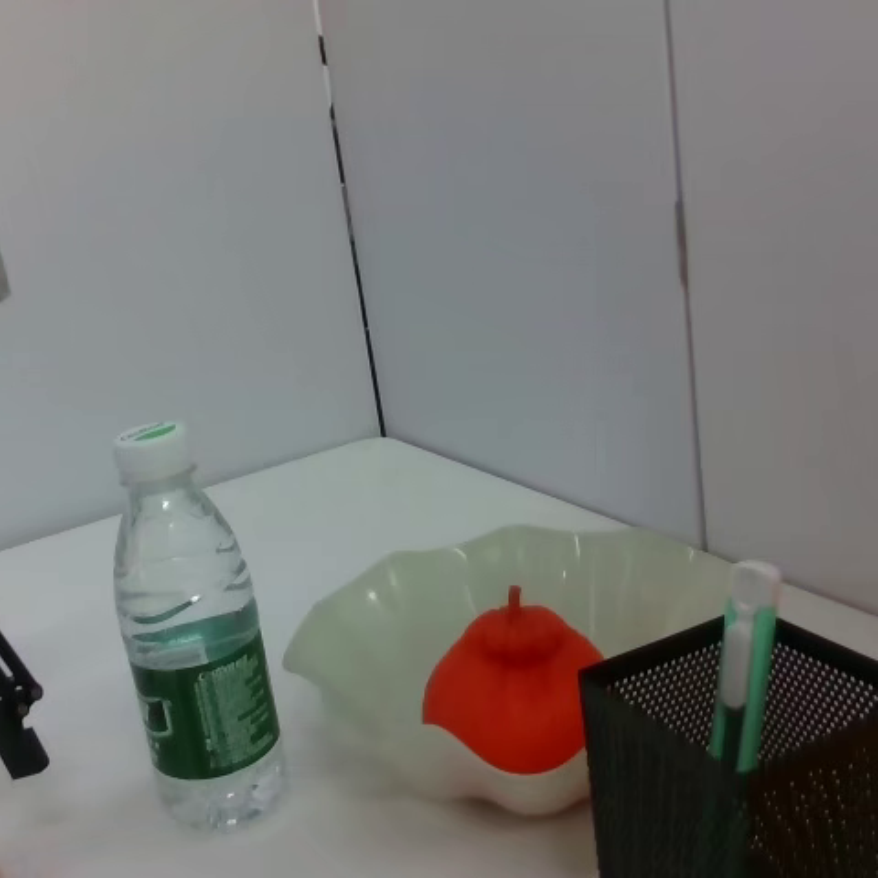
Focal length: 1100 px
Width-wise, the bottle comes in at 6 cm.
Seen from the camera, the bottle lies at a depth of 46 cm.
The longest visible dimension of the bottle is 18 cm.
